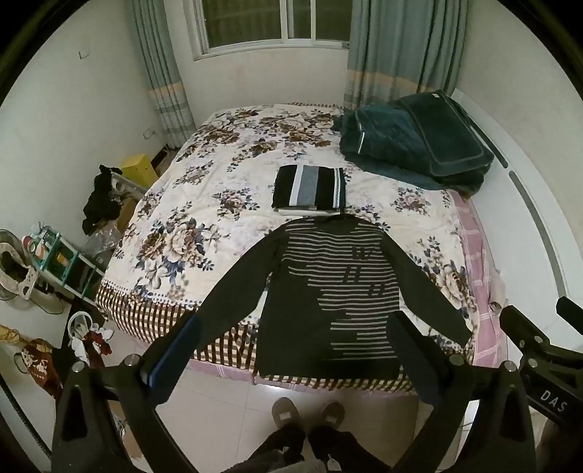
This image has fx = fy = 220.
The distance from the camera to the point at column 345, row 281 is 77.7cm.
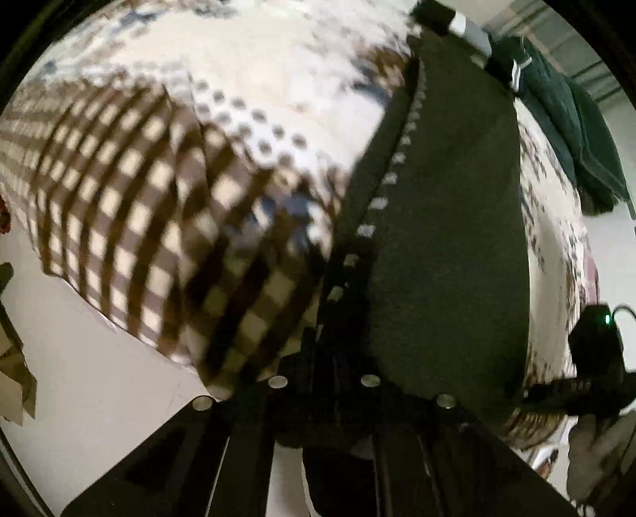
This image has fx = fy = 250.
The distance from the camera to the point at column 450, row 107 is 19.3cm.
